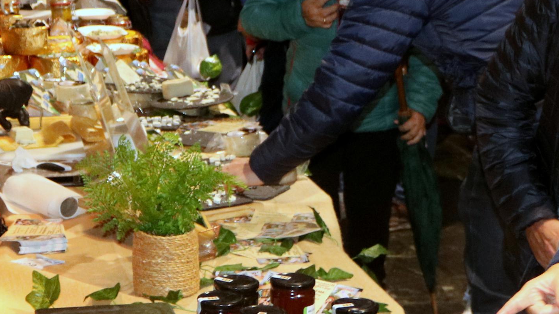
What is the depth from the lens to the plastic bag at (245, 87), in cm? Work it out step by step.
Edges: (252, 52), (247, 115)
Physical size parallel to the image plane ≈ 26.8 cm
Size in the image = √((252 − 247)² + (115 − 52)²) = 63 px
Focal length ≈ 1260 px
Depth = focal length × physical size ÷ size in the image = 1260 × 26.8 ÷ 63 = 536.0 cm
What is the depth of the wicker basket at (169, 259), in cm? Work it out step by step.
Edges: (131, 262), (199, 262)
Physical size parallel to the image plane ≈ 13.0 cm
Size in the image = 199 − 131 = 68 px
Depth = focal length × physical size ÷ size in the image = 1260 × 13.0 ÷ 68 = 240.9 cm
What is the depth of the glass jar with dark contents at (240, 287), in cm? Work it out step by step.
Edges: (214, 285), (259, 291)
Physical size parallel to the image plane ≈ 7.5 cm
Size in the image = √((259 − 214)² + (291 − 285)²) = 45 px
Depth = focal length × physical size ÷ size in the image = 1260 × 7.5 ÷ 45 = 210.0 cm
